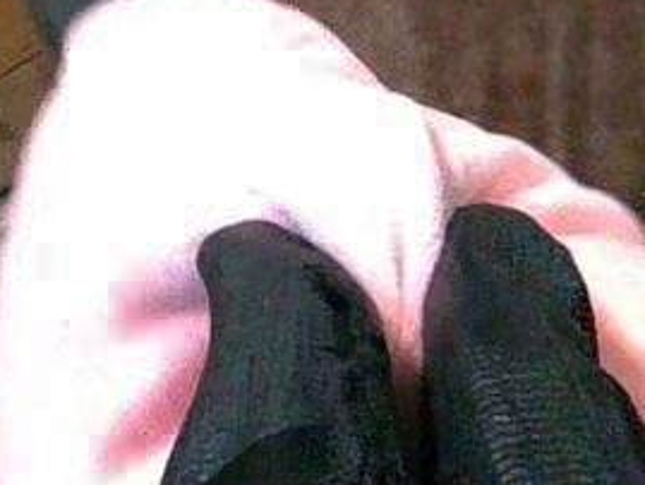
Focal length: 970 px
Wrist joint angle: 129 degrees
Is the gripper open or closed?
The two dark fingers are slightly apart, so it looks partly open.

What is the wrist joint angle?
129 degrees

How far is it from the surface at column 509, row 411 over to the surface at column 526, row 106?
roughly 58.1 cm

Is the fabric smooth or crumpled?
The fabric is crumpled, with visible folds.

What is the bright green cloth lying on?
The cloth is not green but pale pink, and it lies on a brown surface.

Kindly provide the distance between the surface at column 188, row 54 and the surface at column 94, row 202.
roughly 2.8 cm

How far are the surface at column 77, row 433 and the pink fabric near column 178, row 121 from each other?
roughly 3.9 cm

